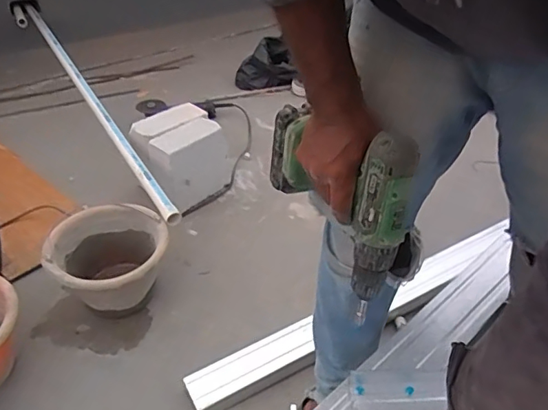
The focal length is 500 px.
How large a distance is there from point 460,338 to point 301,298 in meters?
0.497

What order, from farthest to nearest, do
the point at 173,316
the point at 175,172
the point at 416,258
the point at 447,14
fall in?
the point at 175,172
the point at 173,316
the point at 416,258
the point at 447,14

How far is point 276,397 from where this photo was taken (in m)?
0.924

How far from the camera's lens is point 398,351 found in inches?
25.95

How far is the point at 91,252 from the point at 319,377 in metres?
0.593

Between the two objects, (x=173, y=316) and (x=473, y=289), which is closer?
(x=473, y=289)

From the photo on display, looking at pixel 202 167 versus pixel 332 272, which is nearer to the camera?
pixel 332 272

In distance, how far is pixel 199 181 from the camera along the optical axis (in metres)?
1.347

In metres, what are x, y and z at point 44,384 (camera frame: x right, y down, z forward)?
(-0.445, 0.347, 0.967)

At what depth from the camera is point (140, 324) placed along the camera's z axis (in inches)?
42.98

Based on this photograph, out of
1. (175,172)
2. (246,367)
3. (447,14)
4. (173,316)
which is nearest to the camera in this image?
(447,14)

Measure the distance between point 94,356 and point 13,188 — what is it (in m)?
0.646

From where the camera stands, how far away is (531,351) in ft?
1.034

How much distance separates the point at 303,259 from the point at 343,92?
0.766 m

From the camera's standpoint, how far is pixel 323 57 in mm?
511

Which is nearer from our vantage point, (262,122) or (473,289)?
(473,289)

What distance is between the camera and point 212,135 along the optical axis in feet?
4.387

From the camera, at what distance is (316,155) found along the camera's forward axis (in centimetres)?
55.2

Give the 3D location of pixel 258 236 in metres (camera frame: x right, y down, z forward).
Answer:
(-0.040, 0.081, 1.290)

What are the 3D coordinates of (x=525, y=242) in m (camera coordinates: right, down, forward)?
(0.336, 0.050, 0.666)

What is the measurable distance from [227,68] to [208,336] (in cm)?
139.8

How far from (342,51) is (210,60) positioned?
171.8cm

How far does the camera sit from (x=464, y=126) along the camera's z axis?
63.7cm
